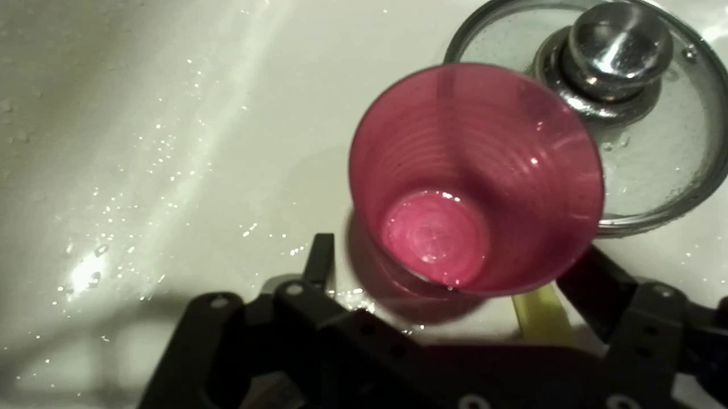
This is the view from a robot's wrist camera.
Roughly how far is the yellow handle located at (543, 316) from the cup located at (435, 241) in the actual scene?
approximately 2.3 in
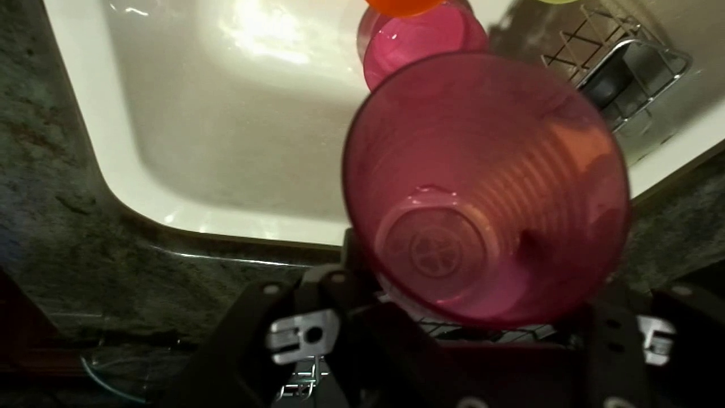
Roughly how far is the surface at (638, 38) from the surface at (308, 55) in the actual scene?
approximately 11.9 in
